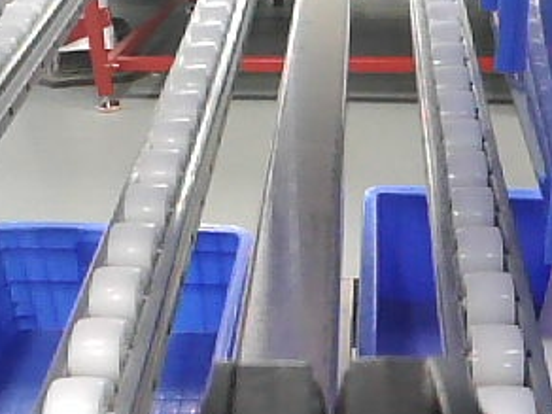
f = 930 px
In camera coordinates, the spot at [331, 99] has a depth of 56 centimeters.
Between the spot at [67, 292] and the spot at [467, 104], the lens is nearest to the spot at [467, 104].
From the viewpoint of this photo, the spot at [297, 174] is 47 centimeters away.
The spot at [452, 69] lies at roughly 63 centimeters from the camera.
